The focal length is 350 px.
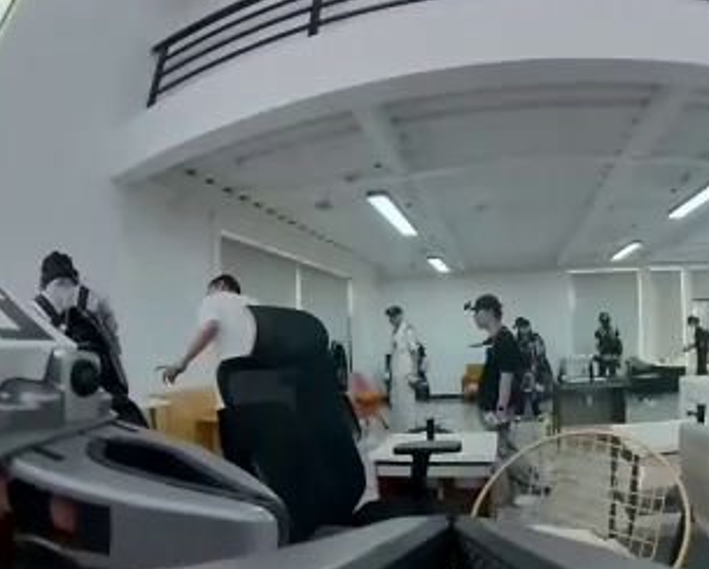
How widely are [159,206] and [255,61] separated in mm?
1533

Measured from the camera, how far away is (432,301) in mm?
5007

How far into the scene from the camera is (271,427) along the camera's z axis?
0.898 meters

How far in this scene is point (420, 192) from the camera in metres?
3.676

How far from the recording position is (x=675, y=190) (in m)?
2.796

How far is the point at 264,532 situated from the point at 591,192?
4.254 meters

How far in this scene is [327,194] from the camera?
396.7 centimetres

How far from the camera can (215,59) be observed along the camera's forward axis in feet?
8.563

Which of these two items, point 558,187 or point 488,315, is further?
point 558,187

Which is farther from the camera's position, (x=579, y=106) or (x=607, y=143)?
(x=607, y=143)

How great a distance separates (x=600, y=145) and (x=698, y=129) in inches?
32.65

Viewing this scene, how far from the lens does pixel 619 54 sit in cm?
129.1

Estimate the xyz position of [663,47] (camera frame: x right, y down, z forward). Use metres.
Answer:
(1.401, -1.296, 1.201)

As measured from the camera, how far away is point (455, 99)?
7.466ft

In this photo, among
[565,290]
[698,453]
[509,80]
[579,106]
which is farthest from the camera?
[565,290]

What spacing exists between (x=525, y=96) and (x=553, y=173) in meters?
1.236

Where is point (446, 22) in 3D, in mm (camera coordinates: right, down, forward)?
(394, -1409, 1670)

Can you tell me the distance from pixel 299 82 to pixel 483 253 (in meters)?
3.430

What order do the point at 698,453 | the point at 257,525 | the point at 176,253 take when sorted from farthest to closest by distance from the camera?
the point at 176,253 > the point at 698,453 > the point at 257,525

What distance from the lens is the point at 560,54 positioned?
140.6 cm

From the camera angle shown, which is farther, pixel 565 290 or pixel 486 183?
pixel 565 290

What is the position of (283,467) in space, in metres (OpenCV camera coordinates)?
(-0.208, 0.470, 0.875)

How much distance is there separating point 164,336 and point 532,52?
3.308 meters
